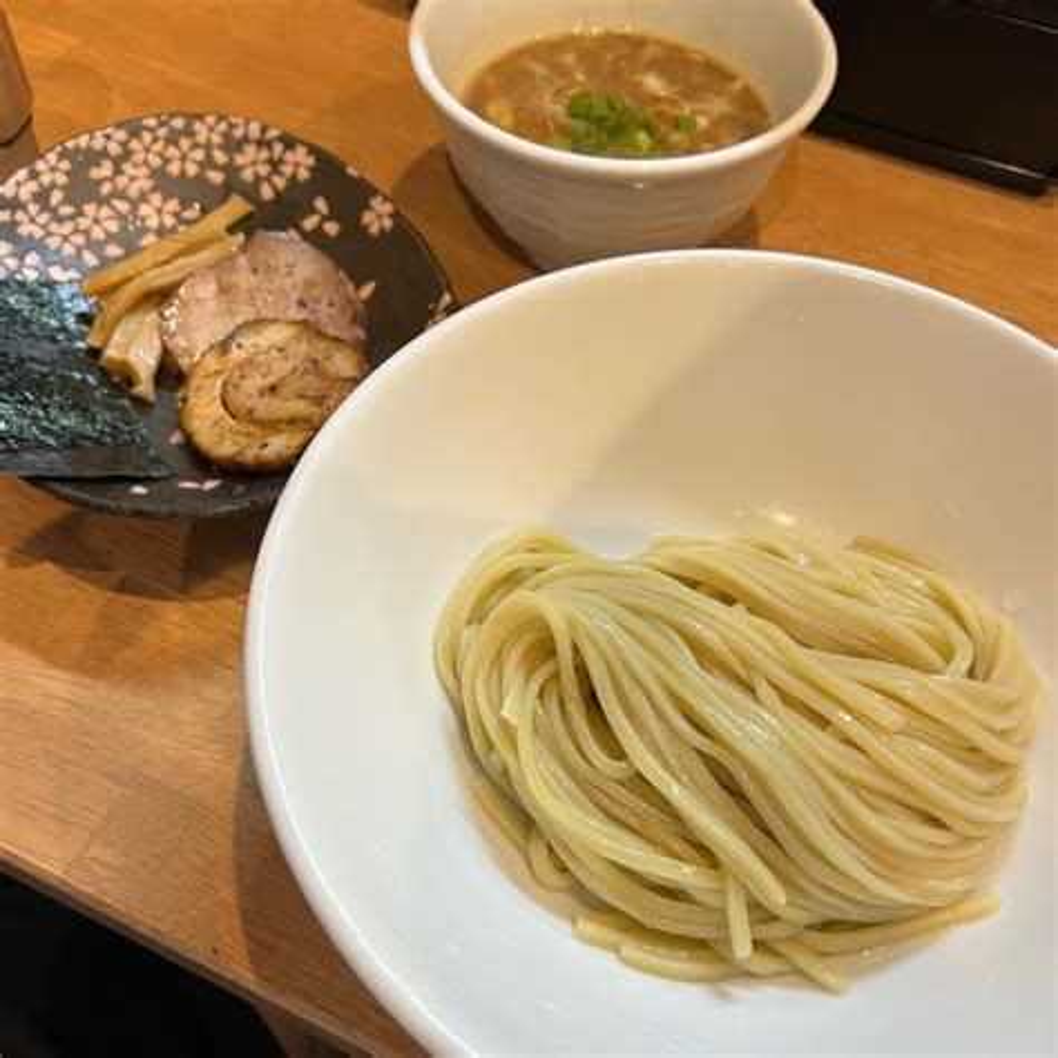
What distance separates the sliced chashu pork at pixel x=262, y=297 from the camera? Roughly is fine. Tell me briefly. Answer: Its depth is about 66 centimeters.
Tell me the distance from the viewpoint to point x=300, y=588. Roughly is fine. Tell me briefly. Answer: It's about 51 centimeters away.
which of point x=61, y=862 and point x=1050, y=123 does the camera see from farther away
Tell me briefly. Answer: My answer is point x=1050, y=123.
Is point x=92, y=838 nearer than 20 centimeters to the camera or not? Answer yes or no. Answer: No.
How far is the sliced chashu pork at pixel x=262, y=297 away from point x=300, y=588? Roughly is fine. Tell me briefly. Answer: I'd say 19 centimeters.
